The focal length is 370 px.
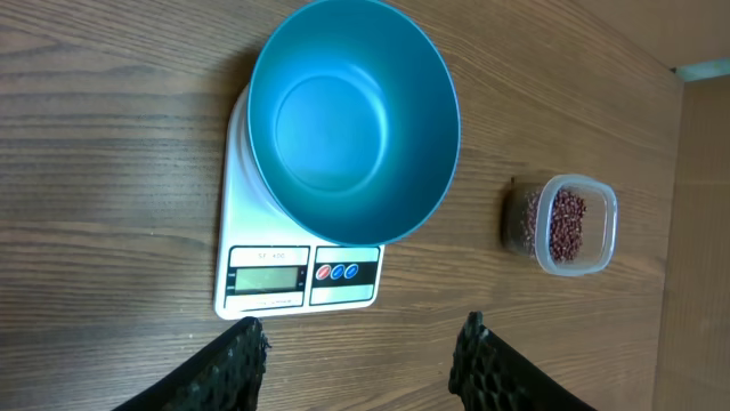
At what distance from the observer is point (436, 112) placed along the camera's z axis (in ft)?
0.984

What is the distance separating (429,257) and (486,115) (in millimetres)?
190

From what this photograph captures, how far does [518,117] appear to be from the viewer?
19.32 inches

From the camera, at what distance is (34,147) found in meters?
0.238

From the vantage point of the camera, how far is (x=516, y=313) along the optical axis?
0.510 meters

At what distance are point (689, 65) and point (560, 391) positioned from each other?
3.028 ft

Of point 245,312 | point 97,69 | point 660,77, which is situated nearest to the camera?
point 97,69

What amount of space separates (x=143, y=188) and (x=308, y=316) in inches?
6.98

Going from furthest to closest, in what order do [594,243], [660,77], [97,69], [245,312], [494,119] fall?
[660,77], [594,243], [494,119], [245,312], [97,69]

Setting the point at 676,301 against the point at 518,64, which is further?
the point at 676,301

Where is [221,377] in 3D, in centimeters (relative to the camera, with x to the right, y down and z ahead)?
(-2.7, 3.2, 6.9)

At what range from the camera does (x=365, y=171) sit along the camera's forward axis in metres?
0.321

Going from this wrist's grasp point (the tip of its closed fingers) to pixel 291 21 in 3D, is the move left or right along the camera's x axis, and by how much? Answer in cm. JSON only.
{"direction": "left", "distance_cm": 4.3}

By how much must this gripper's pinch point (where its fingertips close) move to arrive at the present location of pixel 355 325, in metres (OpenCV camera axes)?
(-0.010, 0.087, 0.280)

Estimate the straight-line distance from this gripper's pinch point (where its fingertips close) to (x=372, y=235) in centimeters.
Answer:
17.7

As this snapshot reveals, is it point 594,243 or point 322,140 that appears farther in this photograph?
point 594,243

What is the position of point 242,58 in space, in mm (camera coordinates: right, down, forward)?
(-102, -121, 303)

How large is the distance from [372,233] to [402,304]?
162 mm

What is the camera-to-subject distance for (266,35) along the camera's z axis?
312 mm

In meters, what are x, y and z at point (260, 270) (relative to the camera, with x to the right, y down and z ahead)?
(-0.086, 0.051, 0.301)

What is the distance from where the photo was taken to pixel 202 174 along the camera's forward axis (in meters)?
0.292

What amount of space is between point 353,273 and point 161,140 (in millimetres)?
194

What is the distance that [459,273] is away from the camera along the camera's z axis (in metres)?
0.448

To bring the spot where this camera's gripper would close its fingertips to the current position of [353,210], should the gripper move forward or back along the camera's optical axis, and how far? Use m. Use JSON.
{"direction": "forward", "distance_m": 0.207}

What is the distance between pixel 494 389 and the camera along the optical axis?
0.073 meters

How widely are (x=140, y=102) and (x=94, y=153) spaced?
48mm

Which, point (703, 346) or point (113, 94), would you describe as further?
point (703, 346)
